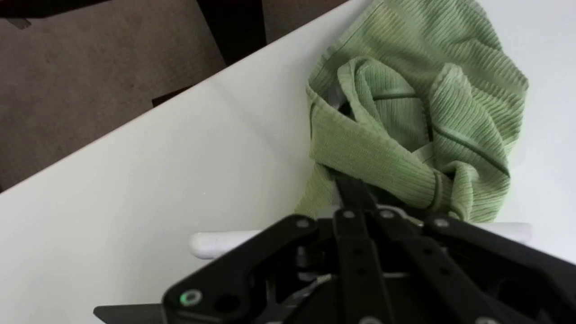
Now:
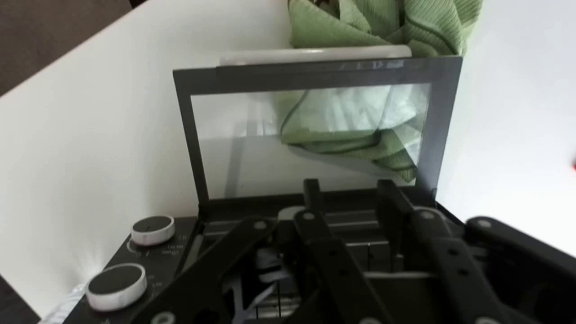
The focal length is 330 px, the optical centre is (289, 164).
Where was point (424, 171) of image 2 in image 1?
hidden
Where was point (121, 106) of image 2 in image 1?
[103, 221]
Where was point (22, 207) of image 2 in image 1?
out of view
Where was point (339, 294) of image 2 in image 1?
on the gripper
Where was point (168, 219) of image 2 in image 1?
out of view
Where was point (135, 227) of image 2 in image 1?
out of view
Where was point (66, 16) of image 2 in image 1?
[90, 114]
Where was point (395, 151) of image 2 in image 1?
hidden
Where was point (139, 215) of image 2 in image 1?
out of view
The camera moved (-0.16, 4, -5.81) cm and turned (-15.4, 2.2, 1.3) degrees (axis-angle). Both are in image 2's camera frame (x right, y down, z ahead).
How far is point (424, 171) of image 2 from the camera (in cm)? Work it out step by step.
Match in image 1: hidden, so can't triangulate
Depth by eye: about 37.7 cm
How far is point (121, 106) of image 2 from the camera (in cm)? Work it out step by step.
Match in image 1: (103, 221)
Lens distortion: small
With the camera's turn undone = (103, 221) rotated by (15.4, -2.2, -1.3) degrees = (89, 136)
Parallax in x = 89 - 121 = -32 px
Pixels from centre = 89 - 289 = -200 px
Depth = (focal length * move right - pixels from centre * move ahead) / parallax = (330 * (-0.16) - (-200) * (-5.81)) / (-32) = (-52.8 - 1162) / (-32) = -1214.8 / (-32) = 38.0 cm
